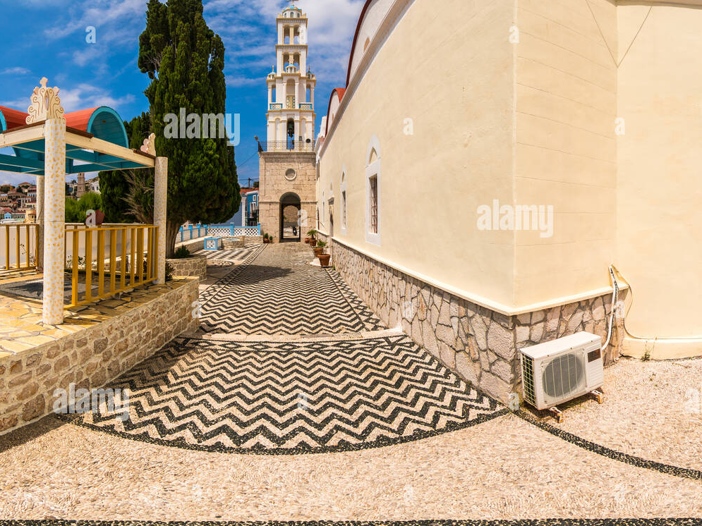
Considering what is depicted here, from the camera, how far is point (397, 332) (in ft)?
28.9

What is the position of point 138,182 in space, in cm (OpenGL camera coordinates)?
(-403, 180, -1512)

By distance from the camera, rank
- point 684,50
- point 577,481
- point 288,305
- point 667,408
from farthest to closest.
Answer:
point 288,305 → point 684,50 → point 667,408 → point 577,481

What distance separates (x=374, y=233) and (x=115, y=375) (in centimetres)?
526

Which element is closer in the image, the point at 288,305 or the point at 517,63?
the point at 517,63

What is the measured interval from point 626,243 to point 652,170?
0.85m

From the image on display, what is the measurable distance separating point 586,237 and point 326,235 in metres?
14.3

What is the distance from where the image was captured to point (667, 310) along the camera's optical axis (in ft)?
21.1

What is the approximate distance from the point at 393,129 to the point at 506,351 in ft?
16.4

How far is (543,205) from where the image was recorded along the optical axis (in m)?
5.78

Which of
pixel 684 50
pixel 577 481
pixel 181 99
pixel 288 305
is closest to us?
pixel 577 481

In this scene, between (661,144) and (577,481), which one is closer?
(577,481)

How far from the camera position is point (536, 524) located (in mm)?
3705

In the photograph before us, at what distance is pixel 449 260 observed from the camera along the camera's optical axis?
283 inches

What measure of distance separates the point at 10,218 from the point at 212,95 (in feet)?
20.1

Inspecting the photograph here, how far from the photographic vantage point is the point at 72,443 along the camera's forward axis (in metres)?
5.53

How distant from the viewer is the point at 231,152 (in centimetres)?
1707

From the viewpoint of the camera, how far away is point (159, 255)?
890cm

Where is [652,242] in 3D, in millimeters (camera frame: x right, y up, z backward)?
(3362, 224, -6408)

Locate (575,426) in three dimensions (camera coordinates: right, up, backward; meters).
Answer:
(1.92, -1.34, -5.10)

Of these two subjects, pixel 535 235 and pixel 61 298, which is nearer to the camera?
pixel 535 235

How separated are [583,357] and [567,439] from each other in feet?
2.86

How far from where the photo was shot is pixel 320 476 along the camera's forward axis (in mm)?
4626
